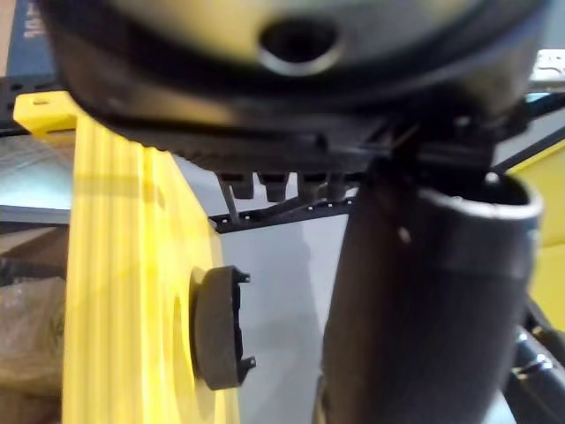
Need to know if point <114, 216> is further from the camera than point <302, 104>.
yep

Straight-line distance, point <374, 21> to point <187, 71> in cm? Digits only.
2.9

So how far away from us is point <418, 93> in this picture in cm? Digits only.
4.3

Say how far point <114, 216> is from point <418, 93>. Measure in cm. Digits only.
20.6

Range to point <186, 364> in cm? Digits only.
25.2

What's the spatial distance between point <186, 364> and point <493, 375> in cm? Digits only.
26.7

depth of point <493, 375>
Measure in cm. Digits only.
4.8

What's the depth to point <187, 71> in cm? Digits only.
4.2

